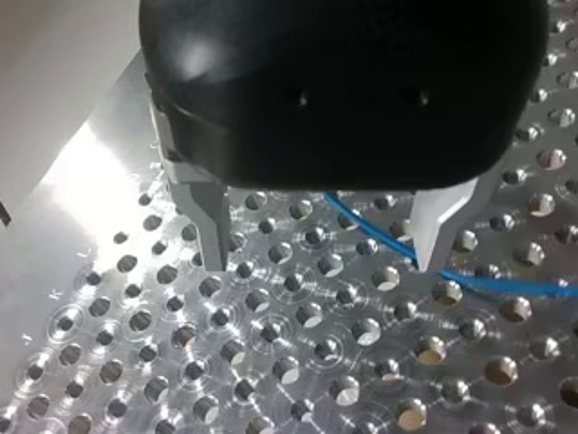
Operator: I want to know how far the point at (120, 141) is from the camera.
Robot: 26.2 centimetres
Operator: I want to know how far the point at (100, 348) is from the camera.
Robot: 19.7 centimetres
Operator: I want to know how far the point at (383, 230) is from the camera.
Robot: 19.5 centimetres
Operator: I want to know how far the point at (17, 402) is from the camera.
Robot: 19.3 centimetres
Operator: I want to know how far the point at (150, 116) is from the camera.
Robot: 26.7 centimetres
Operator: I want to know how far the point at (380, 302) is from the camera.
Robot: 17.9 centimetres
